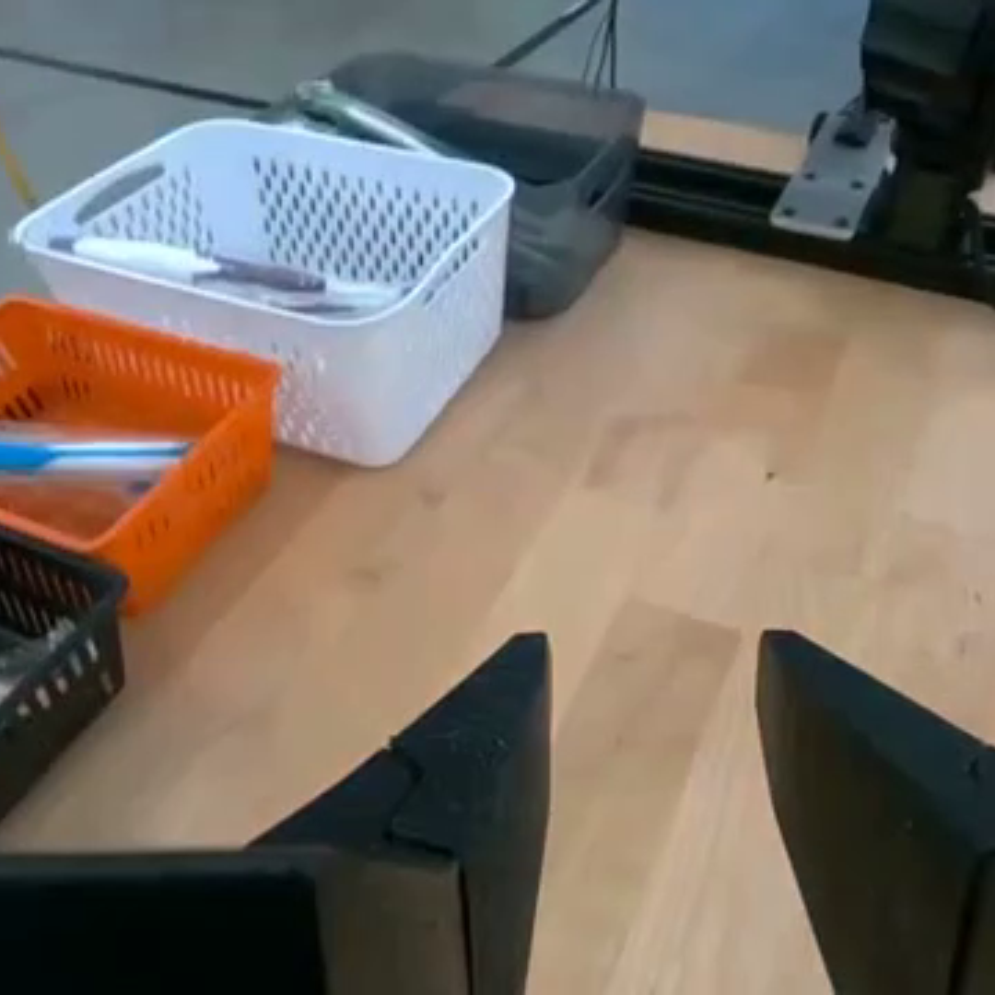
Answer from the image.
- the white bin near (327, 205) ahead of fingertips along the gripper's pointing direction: 41.3 cm
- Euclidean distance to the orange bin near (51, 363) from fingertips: 41.1 cm
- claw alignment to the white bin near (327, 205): 14.1 cm to the left, 4.3 cm up
